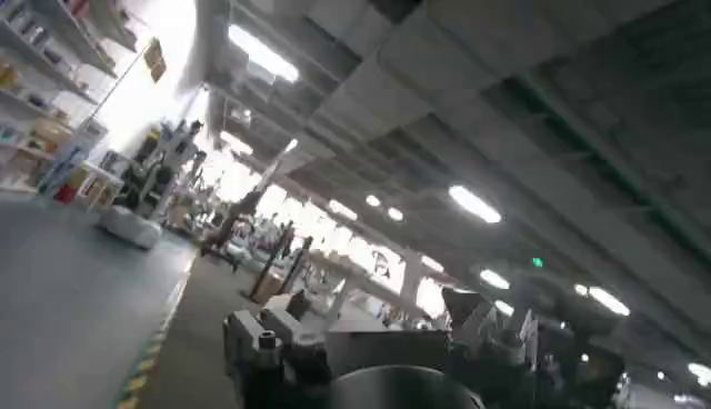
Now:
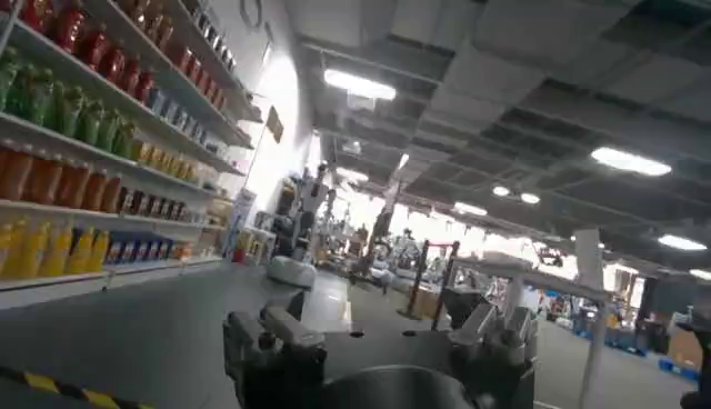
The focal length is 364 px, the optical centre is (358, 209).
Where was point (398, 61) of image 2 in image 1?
[308, 46]
